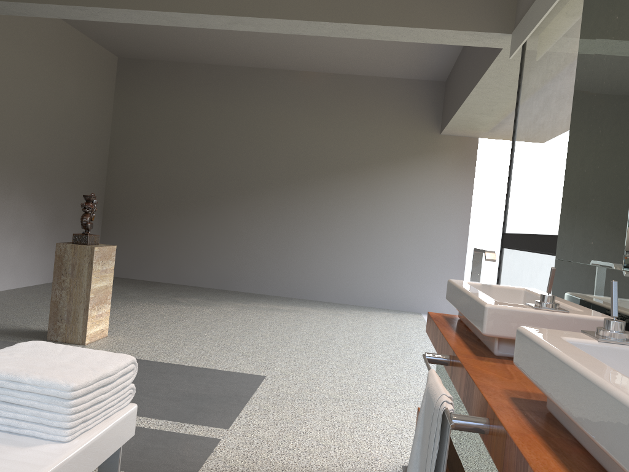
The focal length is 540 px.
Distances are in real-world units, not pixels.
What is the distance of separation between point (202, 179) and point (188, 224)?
64 centimetres

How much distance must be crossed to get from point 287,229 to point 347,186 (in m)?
0.98

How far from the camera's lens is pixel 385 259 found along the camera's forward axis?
23.3ft

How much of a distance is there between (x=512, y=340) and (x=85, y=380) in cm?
112

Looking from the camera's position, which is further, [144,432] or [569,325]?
[144,432]

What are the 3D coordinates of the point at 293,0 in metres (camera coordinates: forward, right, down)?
(3.52, -0.13, -1.49)

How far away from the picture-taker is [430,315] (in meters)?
2.16

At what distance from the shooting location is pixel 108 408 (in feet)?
4.36

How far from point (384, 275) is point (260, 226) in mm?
1761

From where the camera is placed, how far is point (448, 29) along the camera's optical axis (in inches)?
134

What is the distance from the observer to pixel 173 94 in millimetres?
7386

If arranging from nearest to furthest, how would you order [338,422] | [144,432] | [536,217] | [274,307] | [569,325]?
[569,325]
[144,432]
[338,422]
[536,217]
[274,307]

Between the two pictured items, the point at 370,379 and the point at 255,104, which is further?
the point at 255,104

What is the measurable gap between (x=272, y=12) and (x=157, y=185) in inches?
172

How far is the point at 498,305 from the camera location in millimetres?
1475

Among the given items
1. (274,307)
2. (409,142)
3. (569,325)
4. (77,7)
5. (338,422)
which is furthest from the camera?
(409,142)

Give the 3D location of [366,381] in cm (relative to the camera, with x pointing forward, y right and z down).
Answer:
(366, 35, 101)

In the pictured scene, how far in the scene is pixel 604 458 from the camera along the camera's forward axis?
80cm

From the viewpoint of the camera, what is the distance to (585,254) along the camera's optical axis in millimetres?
1811

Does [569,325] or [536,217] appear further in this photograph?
[536,217]

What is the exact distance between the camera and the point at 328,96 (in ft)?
23.5

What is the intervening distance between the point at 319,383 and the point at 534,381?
8.63 ft

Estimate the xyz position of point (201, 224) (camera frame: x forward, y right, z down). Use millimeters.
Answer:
(7354, -1530, -88)
